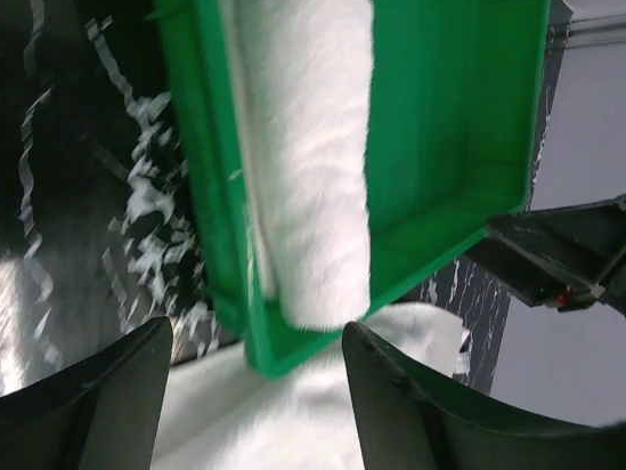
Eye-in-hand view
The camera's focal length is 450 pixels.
How far is the small towel at (300,49) displaced sideways from the gripper fingers in m? Answer: right: 0.019
Along the line the hand is pointing, how far ahead of the fingertips does the small towel at (300,49) lie in m? Just the number. Answer: 0.131
